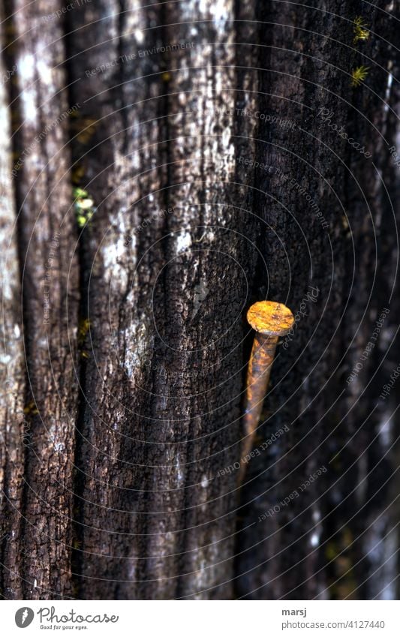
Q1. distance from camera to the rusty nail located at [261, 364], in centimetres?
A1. 8.7 centimetres

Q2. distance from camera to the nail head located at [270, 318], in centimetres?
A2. 8.4 centimetres

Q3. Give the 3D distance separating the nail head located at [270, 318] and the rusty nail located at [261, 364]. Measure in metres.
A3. 0.008 metres

